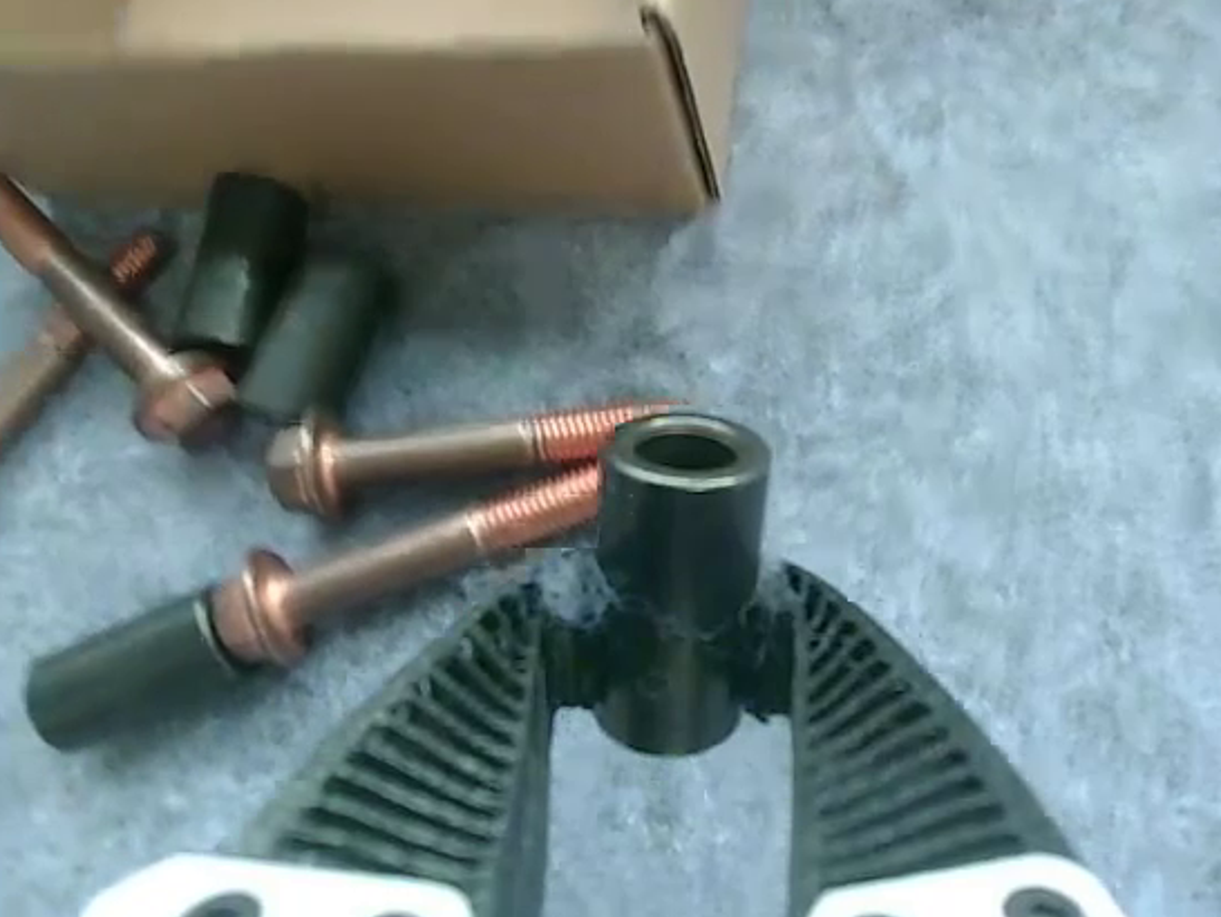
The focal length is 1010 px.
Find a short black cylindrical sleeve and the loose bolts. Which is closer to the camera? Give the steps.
Short black cylindrical sleeve: pixel (685, 497), depth ≈ 10.2 cm
Loose bolts: pixel (437, 450), depth ≈ 18.0 cm
Comparison: 10.2 < 18.0
Closer to the camera: short black cylindrical sleeve
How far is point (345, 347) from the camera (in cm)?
18.9
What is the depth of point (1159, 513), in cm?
16.9
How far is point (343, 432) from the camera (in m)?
0.187
